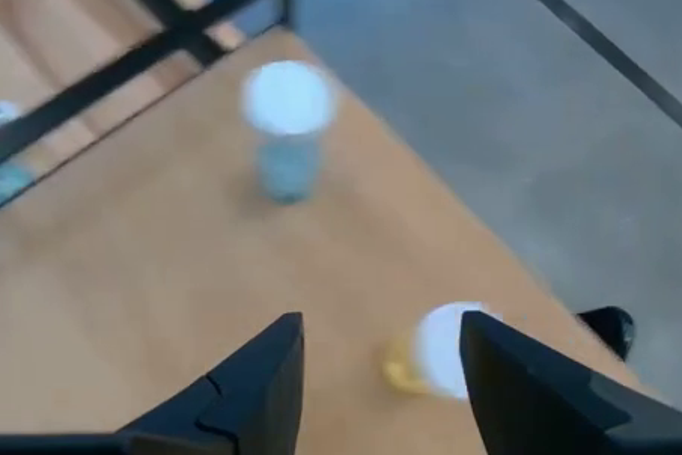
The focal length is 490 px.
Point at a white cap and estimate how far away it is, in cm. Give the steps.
Position in the image: (289, 103)
Opposite edges: (243, 97), (334, 97)
Size in the image = 334 - 243 = 91 px
Physical size ~ 2.8 cm
Distance from the camera = focal length * physical size / size in the image = 490 * 2.8 / 91 = 15.1 cm
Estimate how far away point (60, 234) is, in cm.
18.8
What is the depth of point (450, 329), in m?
0.134
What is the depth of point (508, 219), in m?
1.336
